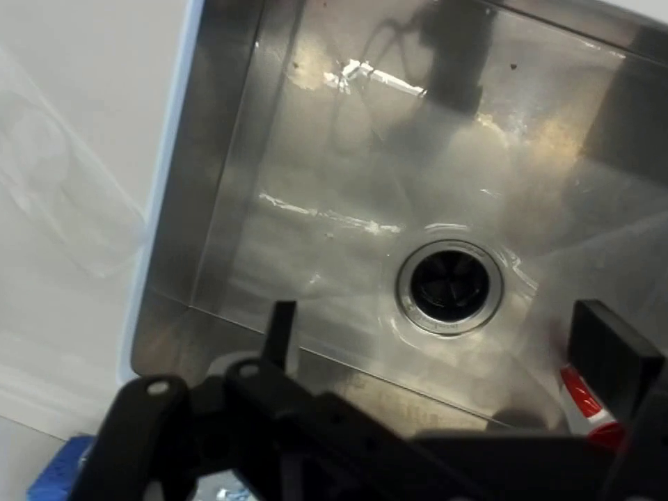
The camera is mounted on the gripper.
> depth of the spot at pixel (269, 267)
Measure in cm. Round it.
I'd estimate 60 centimetres.
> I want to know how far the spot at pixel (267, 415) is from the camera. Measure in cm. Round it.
About 10 centimetres from the camera.
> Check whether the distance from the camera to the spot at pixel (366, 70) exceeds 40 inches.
no
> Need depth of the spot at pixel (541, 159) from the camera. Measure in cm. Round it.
Looks like 50 centimetres.
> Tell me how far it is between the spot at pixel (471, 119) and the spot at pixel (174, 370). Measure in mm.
Approximately 393 millimetres.
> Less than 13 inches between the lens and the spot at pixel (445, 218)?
no
